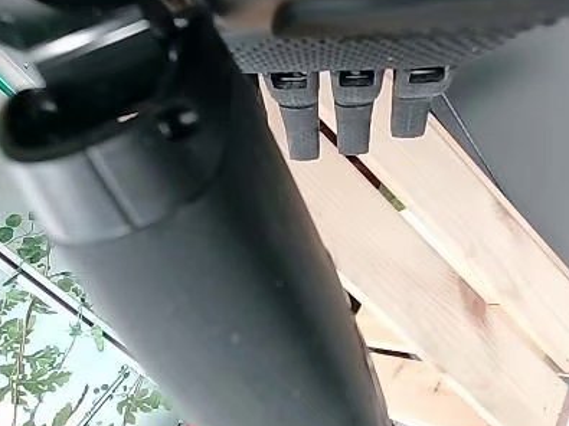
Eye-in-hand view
Query: Tell me how far it is between the spot at [55, 331] and the spot at [294, 79]. Measure in centimeters. Number only.
Result: 118
Query: Is the spot at [235, 91] less than 20cm from the camera?
Result: Yes.
Query: Let me know whether the spot at [563, 120] is farther from the camera than 60cm.
Result: No.
